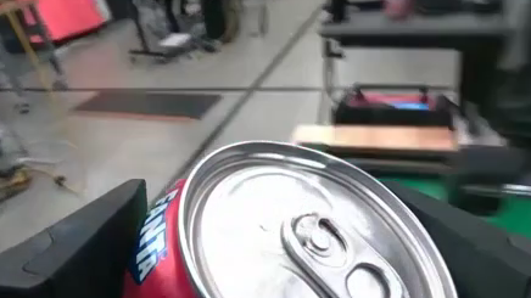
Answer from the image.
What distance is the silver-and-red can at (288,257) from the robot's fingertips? roughly 32 mm
